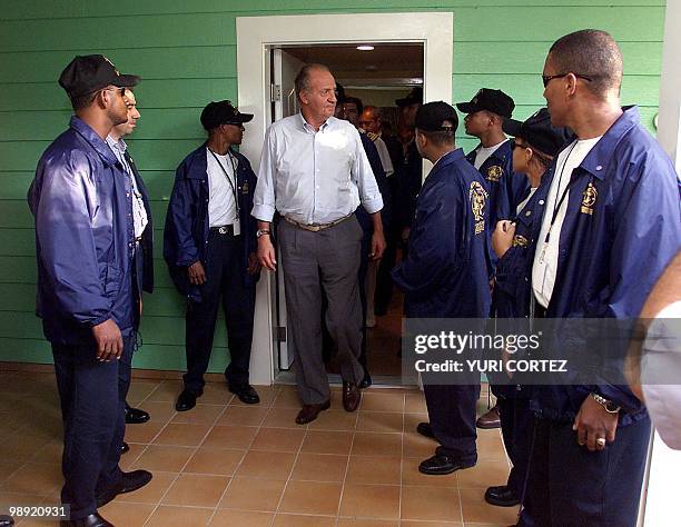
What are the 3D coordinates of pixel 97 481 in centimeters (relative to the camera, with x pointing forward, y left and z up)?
(252, 96, -86)

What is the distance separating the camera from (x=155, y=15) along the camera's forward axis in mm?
3580

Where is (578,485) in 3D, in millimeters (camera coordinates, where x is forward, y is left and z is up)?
(1617, -604, -564)

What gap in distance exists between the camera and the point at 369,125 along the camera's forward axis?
5254mm

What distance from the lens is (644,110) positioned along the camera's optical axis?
3412 millimetres

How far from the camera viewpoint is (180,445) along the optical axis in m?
3.10

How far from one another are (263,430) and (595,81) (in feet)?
7.72

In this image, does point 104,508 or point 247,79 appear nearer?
point 104,508

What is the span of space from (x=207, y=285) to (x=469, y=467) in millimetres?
1650

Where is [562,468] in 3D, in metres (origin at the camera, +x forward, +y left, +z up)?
(1.65, -0.58, -0.53)

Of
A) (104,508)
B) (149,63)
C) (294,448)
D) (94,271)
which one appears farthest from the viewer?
(149,63)

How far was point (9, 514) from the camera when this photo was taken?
2492mm

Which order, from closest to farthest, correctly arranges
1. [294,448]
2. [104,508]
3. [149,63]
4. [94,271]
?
[94,271]
[104,508]
[294,448]
[149,63]

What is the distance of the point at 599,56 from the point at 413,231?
4.01 ft

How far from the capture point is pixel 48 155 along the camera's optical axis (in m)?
2.22

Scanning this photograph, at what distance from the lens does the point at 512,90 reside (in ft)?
11.4

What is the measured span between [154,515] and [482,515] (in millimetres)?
1293

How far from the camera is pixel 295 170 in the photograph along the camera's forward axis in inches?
129

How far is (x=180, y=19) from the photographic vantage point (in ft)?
11.7

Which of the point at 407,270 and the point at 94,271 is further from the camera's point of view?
the point at 407,270

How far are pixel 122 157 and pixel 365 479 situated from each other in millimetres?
1780

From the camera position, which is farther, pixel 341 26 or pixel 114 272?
pixel 341 26

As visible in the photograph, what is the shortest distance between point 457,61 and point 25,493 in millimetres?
2952
